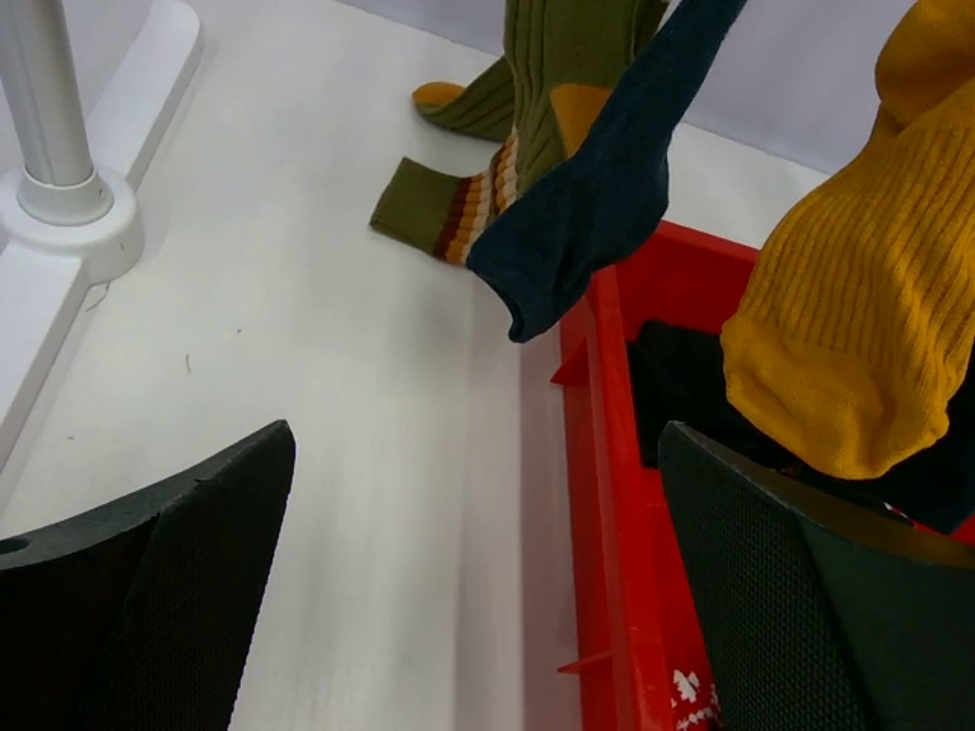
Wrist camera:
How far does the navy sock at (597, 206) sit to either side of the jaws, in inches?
About 1.7 inches right.
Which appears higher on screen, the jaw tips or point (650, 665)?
In the picture, the jaw tips appear higher than point (650, 665).
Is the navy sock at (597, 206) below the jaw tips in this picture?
No.
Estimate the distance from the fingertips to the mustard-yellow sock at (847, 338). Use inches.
About 4.2 inches.
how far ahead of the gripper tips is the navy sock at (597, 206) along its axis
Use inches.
3.7 inches or so.
